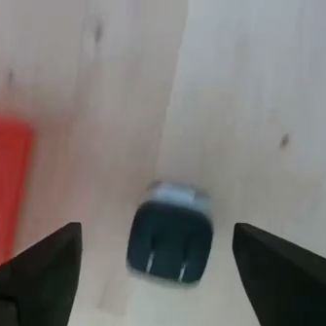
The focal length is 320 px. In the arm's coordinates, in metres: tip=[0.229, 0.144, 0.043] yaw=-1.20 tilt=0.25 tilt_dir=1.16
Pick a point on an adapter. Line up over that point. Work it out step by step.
Adapter: at (169, 242)
Where the gripper would land: (159, 225)
Gap right in the picture ~ 0.004 m
Gap up in the picture ~ -0.007 m
Picture right, in the arm's axes = (cos(yaw), sin(yaw)) = (cos(-1.20), sin(-1.20)) = (0.362, -0.932)
Picture up, in the arm's axes = (-sin(yaw), cos(yaw)) = (0.932, 0.362)
Move = gap right * picture right + gap up * picture up = 0.004 * (0.362, -0.932) + (-0.007) * (0.932, 0.362) = (-0.005, -0.006) m
Target = tip + move = (0.229, 0.144) + (-0.005, -0.006) = (0.224, 0.138) m
Distance to move = sqrt((-0.005)**2 + (-0.006)**2) = 0.008 m
Already lined up (within 0.02 m)? 0.008 < 0.02, so yes
